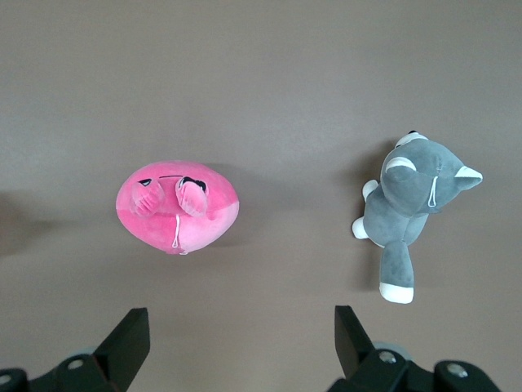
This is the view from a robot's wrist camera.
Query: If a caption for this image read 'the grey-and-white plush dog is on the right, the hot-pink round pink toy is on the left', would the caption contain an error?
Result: no
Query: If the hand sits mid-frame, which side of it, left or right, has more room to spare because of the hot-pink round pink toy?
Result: right
